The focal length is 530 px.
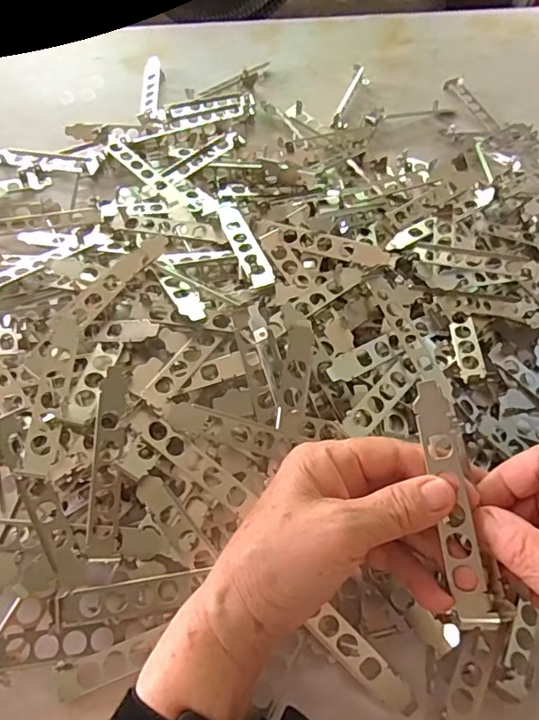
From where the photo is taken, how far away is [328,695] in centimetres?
32.0

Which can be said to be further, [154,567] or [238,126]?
[238,126]

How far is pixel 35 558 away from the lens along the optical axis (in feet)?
1.093

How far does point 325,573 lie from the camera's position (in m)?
0.248

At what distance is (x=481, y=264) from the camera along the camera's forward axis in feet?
1.450

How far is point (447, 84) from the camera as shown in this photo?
2.112ft

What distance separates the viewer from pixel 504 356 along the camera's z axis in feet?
1.410

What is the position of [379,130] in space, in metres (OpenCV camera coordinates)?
(0.123, -0.257, 0.600)

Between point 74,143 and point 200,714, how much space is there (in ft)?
1.730

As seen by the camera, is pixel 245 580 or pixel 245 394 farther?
pixel 245 394

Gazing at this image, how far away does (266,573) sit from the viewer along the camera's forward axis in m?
0.252

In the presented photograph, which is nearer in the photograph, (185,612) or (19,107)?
(185,612)

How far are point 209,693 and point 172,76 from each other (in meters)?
0.623

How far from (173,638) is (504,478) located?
183 millimetres

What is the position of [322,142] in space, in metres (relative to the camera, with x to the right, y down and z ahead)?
(0.056, -0.228, 0.563)

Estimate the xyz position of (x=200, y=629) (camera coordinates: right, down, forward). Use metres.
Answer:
(-0.033, 0.127, 0.252)

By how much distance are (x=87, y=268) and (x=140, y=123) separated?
9.72 inches

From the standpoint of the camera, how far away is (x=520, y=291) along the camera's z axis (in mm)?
461

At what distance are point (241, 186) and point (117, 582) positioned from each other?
1.190ft

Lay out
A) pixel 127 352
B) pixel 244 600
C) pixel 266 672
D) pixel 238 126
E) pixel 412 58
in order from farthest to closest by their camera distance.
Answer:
1. pixel 412 58
2. pixel 238 126
3. pixel 127 352
4. pixel 266 672
5. pixel 244 600

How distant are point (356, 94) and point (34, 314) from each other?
0.451m

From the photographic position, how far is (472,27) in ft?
2.396

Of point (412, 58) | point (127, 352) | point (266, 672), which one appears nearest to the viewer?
point (266, 672)
